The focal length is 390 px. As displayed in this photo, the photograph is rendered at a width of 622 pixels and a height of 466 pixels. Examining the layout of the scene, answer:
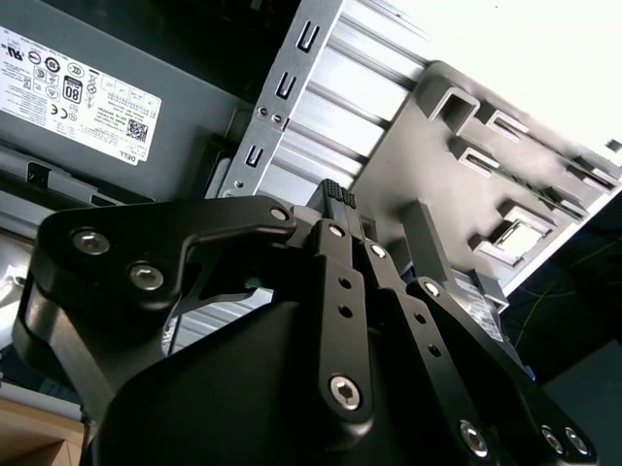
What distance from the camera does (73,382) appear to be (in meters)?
0.070

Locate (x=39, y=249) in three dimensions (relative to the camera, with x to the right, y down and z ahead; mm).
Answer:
(-48, 3, 68)

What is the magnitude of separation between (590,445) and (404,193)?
1.037 ft

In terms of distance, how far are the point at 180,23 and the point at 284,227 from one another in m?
0.200

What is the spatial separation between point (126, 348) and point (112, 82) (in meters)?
0.164

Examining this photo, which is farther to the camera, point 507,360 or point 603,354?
point 603,354

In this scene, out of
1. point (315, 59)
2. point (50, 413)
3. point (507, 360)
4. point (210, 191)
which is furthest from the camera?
point (50, 413)

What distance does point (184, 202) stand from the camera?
0.097 m

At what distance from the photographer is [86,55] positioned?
0.593 feet

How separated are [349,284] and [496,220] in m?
0.352

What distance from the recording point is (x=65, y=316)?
2.70 inches

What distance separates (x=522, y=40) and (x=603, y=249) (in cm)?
141.2

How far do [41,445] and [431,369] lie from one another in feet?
4.002

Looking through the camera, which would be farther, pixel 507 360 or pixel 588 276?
pixel 588 276

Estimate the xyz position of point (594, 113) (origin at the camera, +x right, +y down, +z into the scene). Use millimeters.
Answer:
(253, -105, 338)

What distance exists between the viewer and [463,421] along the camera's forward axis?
0.068 meters

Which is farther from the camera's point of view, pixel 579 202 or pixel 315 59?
pixel 579 202

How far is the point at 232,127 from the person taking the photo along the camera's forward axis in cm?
19.6

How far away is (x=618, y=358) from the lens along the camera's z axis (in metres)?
1.548

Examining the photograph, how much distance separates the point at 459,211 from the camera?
391 millimetres

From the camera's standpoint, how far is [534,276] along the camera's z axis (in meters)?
1.459

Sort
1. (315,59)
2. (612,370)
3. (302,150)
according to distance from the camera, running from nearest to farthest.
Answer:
(315,59) < (302,150) < (612,370)

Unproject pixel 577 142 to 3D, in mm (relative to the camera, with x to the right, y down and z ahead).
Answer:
(246, -82, 349)
